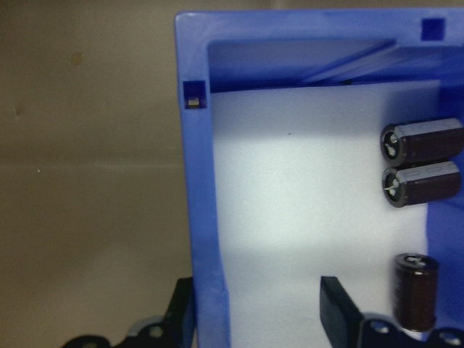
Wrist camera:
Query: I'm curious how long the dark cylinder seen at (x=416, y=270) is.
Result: Roughly 0.055 m at its longest.
